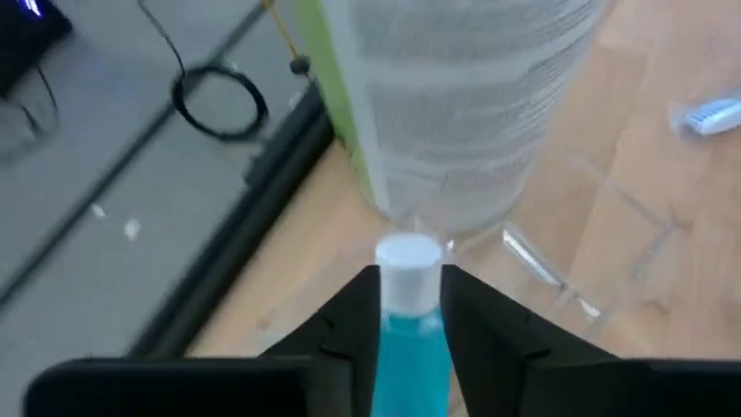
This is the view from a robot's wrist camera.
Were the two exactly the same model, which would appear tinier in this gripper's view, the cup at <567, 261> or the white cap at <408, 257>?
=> The cup.
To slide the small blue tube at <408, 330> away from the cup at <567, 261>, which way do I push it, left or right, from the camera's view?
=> Left.
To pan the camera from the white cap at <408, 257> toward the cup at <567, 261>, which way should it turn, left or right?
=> Right.
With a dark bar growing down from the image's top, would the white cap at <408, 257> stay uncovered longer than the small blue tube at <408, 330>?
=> No.
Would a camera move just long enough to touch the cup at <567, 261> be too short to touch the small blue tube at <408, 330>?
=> No.
